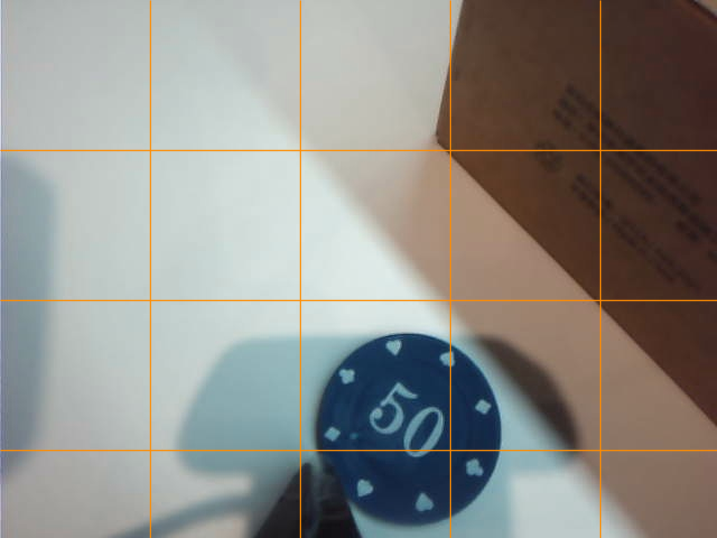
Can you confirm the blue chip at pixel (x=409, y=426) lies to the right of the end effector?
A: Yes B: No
A

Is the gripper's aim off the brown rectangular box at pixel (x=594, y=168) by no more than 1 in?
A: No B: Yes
A

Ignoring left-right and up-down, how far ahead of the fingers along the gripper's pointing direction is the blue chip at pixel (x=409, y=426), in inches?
0.5 in

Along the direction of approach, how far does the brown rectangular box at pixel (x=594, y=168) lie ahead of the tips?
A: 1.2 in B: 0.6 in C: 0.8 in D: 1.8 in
A

